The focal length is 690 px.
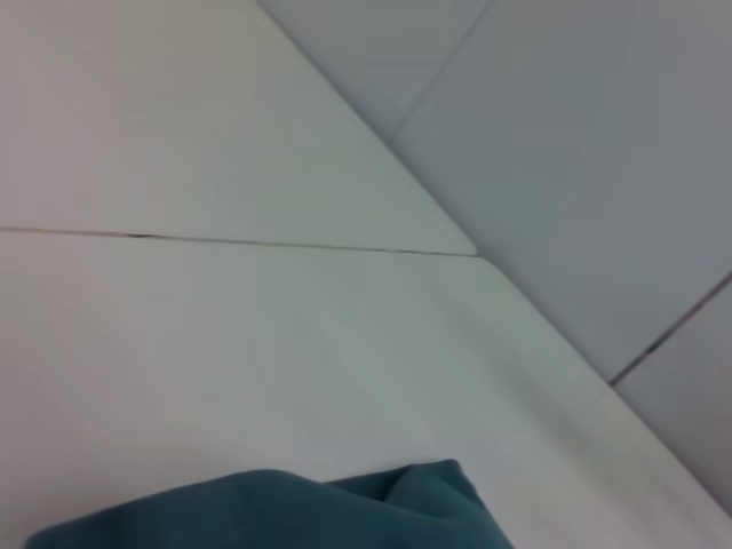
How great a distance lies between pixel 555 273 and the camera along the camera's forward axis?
2.485 feet

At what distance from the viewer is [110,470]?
10.46 inches

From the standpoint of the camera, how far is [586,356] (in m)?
0.737

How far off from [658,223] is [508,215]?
0.517 ft

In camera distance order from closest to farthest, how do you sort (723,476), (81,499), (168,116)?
1. (81,499)
2. (168,116)
3. (723,476)

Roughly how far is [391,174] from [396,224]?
0.135m

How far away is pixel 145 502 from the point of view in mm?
249

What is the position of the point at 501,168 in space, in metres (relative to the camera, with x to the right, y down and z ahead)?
(0.162, -0.126, 0.791)

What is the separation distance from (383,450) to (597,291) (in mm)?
427

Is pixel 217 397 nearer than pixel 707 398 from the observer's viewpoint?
Yes

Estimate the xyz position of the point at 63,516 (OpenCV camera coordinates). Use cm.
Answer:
(-10.1, 8.1, 24.0)

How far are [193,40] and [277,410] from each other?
47.5 centimetres

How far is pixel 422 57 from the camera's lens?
0.847 meters

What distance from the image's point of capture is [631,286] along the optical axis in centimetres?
71.2

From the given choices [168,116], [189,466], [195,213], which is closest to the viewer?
[189,466]

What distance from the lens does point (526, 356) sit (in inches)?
24.84

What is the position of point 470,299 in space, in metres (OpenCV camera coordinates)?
(0.105, 0.018, 0.652)

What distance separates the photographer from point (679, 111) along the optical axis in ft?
2.244

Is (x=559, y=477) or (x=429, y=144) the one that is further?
(x=429, y=144)

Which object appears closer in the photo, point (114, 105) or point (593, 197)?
point (114, 105)

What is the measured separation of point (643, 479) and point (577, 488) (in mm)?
122

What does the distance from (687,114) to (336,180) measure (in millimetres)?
345

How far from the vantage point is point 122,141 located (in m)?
0.458
